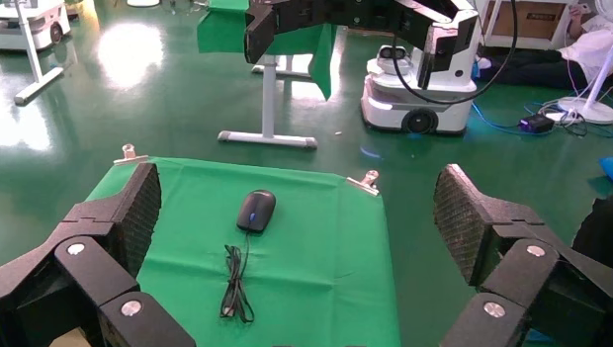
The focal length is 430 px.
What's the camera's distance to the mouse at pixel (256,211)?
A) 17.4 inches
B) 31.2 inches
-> B
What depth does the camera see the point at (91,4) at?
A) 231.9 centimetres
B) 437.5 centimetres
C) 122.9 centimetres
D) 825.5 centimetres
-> B
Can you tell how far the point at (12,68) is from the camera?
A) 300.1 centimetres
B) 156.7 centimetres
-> A
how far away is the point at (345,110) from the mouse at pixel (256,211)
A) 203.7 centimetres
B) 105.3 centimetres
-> A
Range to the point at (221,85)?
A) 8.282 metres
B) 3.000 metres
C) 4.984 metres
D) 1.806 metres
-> B
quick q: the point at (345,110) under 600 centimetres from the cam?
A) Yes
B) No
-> A
